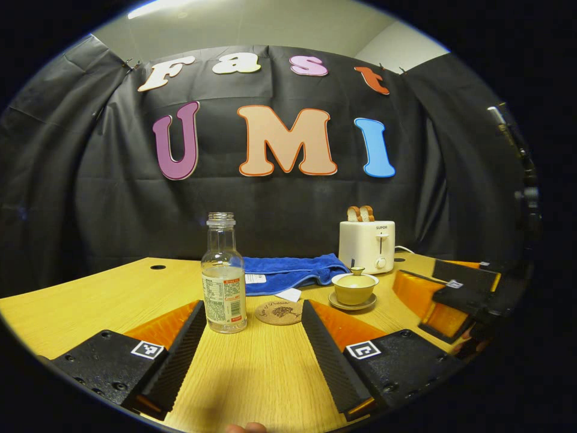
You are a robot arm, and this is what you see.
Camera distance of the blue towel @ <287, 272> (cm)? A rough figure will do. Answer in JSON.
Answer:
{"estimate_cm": 47}
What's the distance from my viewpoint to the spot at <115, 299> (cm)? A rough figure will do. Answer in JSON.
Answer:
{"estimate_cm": 26}
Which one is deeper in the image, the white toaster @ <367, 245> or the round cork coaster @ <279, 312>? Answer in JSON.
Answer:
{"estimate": "white toaster"}
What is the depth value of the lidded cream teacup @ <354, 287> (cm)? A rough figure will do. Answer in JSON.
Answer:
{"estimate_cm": 29}
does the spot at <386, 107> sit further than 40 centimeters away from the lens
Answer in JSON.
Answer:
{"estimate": true}
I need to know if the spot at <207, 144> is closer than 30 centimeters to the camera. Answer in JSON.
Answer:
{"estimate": false}
